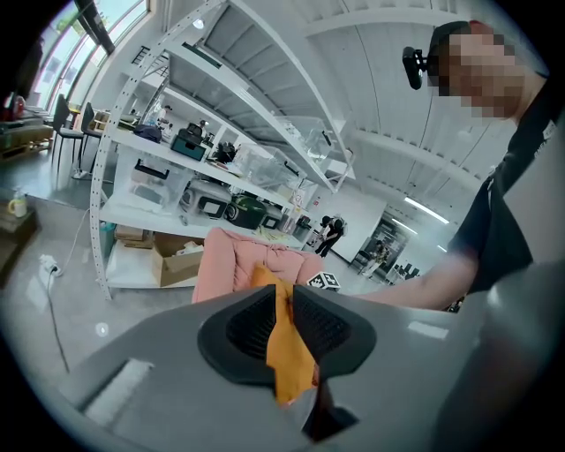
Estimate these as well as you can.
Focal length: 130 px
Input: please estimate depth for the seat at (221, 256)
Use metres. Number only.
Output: 0.41
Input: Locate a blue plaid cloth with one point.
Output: Blue plaid cloth not visible
